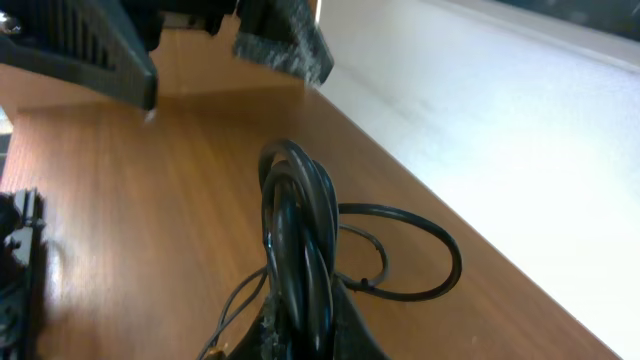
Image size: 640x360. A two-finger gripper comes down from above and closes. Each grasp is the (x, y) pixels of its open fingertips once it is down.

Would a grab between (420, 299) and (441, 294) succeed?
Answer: No

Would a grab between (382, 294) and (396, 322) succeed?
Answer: No

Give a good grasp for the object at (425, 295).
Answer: [[423, 289], [434, 307]]

